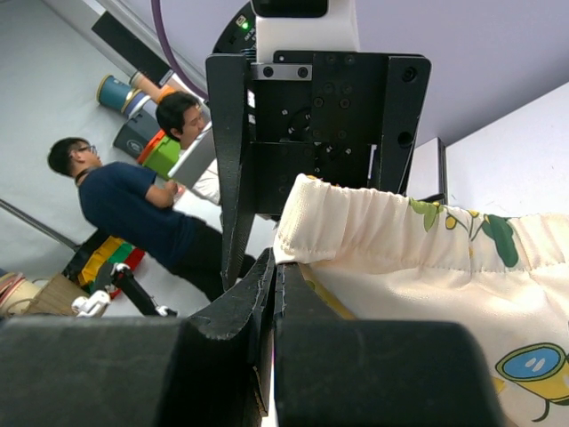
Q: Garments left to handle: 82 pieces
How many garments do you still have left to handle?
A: I have 82 pieces left to handle.
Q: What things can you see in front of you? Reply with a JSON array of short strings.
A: ["cream fabric with a colorful print", "black gripper fingers", "another black gripper on a white arm", "two people", "stacked bins", "white table"]
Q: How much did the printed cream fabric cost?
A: Can't tell from the photo.
Q: please estimate depth for the raised cream hem located at (355, 227)
I need it in feet. Leave out the unit.
A: 0.4
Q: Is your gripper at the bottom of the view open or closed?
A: Closed, or nearly so.
